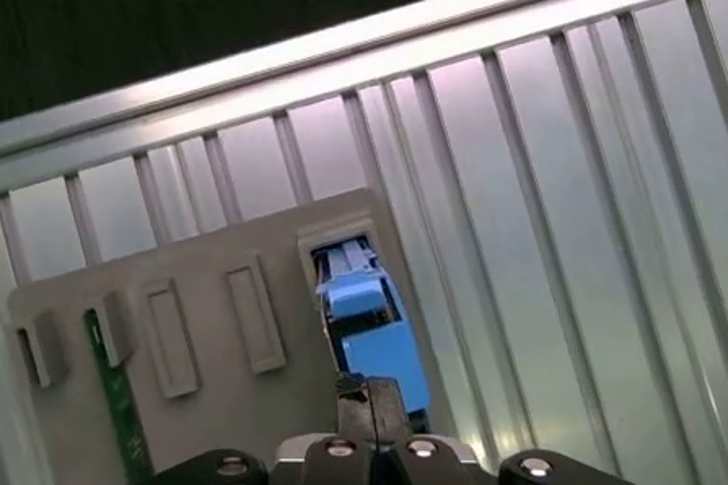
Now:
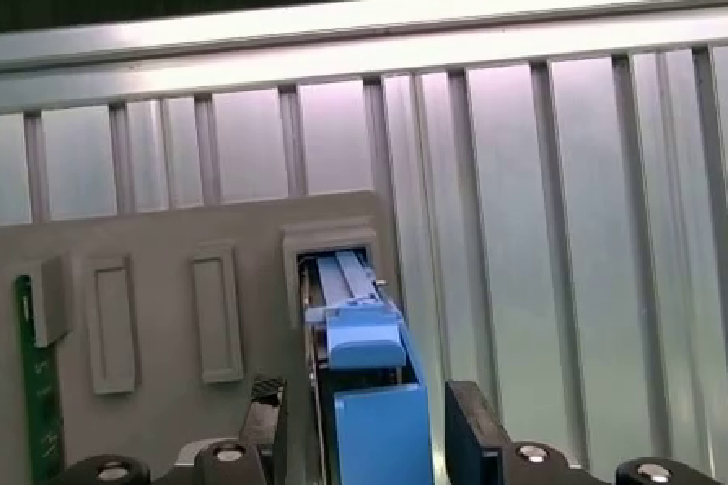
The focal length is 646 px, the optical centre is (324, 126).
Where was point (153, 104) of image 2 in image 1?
[170, 149]
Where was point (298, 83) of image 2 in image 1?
[287, 109]
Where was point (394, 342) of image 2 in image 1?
[378, 291]
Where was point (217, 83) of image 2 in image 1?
[219, 121]
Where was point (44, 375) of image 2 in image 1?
[121, 390]
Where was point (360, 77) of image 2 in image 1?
[339, 93]
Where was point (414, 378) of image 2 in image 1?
[399, 316]
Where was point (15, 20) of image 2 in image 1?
[25, 91]
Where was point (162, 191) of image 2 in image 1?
[190, 220]
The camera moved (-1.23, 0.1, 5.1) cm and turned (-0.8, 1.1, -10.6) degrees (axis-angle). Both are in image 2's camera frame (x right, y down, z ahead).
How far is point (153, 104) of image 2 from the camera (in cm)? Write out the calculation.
In image 1: (170, 149)
Lens distortion: small
Corrected for the turn = (170, 149) rotated by (0.8, -1.1, 10.6) degrees = (156, 110)
Disparity in y = 110 - 104 = 6 px, too small to triangulate
Depth ~ 29.9 cm
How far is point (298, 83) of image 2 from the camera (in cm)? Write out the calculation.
In image 1: (287, 109)
Lens distortion: small
Corrected for the turn = (287, 109) rotated by (0.8, -1.1, 10.6) degrees = (279, 92)
Disparity in x = 279 - 298 = -19 px
Pixels from centre = 279 - 324 = -45 px
Depth = (focal length * move right - pixels from centre * move ahead) / disparity = (646 * (-1.23) - (-45) * 5.1) / (-19) = (-794.58 - (-229.5)) / (-19) = -565.08 / (-19) = 29.7 cm
